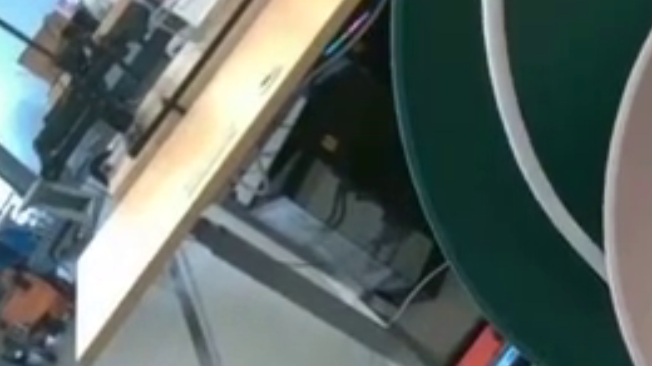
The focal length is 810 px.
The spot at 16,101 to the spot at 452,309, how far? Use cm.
About 290.4cm, straight-line.
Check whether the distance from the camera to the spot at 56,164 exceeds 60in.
Yes.
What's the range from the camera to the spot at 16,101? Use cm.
Roughly 437.7cm from the viewpoint.
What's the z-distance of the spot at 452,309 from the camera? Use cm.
About 218.2cm.
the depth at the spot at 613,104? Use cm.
22.7cm, roughly.
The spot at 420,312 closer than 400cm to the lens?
Yes.
